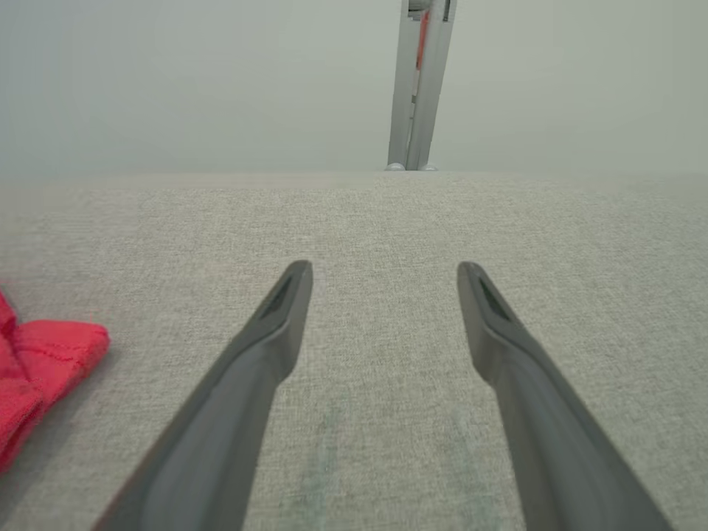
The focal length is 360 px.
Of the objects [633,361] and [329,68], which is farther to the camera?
[329,68]

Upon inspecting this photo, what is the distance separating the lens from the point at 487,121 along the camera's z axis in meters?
0.590

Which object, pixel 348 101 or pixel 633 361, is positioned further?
pixel 348 101

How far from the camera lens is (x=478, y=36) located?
1.659 ft

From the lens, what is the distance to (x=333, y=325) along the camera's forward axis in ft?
0.587

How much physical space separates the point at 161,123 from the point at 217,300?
0.466m

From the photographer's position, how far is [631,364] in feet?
0.549

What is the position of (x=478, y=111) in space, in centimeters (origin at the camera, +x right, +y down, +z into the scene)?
(21.0, -25.8, 57.7)

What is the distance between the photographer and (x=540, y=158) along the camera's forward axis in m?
0.642

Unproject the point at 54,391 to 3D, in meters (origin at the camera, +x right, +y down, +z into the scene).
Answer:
(-0.108, 0.046, 0.133)

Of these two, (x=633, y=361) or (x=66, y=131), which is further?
(x=66, y=131)

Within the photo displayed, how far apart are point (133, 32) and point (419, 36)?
38.5 centimetres

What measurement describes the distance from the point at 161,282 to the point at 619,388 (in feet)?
0.767

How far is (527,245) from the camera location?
0.780 ft

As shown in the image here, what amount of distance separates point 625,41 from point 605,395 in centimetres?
64.9

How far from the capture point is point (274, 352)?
78 millimetres

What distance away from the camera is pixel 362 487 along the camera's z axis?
128mm

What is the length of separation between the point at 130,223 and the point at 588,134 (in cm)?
72.7

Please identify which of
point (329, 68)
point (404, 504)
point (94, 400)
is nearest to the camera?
point (404, 504)

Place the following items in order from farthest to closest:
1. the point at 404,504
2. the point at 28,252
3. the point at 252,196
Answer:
1. the point at 252,196
2. the point at 28,252
3. the point at 404,504

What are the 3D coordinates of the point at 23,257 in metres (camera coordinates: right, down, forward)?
(-0.190, -0.005, 0.209)

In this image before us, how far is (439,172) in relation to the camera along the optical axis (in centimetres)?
33.8

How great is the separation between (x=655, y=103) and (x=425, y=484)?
2.606ft
